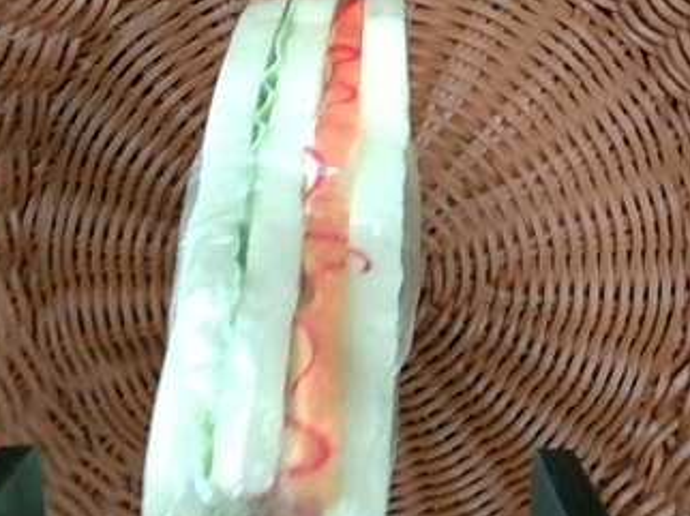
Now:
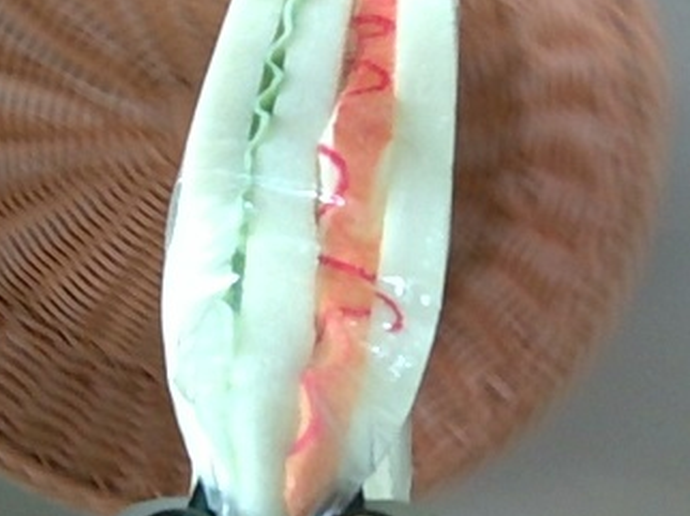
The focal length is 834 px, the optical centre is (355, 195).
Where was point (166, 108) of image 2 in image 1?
hidden
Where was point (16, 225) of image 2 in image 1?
[89, 299]
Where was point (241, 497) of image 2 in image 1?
moved
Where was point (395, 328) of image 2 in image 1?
moved
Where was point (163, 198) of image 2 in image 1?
hidden
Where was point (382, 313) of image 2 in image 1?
moved
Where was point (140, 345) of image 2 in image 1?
hidden
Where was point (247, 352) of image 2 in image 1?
moved
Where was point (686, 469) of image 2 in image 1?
out of view
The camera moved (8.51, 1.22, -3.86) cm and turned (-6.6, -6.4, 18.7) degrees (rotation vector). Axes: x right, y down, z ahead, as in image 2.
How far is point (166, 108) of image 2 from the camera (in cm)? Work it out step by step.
Match in image 1: hidden, so can't triangulate
Depth by eye ~ 30.8 cm
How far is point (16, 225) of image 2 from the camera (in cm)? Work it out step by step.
Match in image 1: (89, 299)
Lens distortion: small
With the camera's turn undone = (89, 299) rotated by (6.6, 6.4, -18.7) degrees = (220, 264)
Shift in x = 220 - 16 = 204 px
Pixels from centre = 220 - 355 = -135 px
Depth = (focal length * move right - pixels from centre * move ahead) / shift = (834 * 8.51 - (-135) * (-3.86)) / 204 = (7097.34 - 521.1) / 204 = 6576.24 / 204 = 32.2 cm
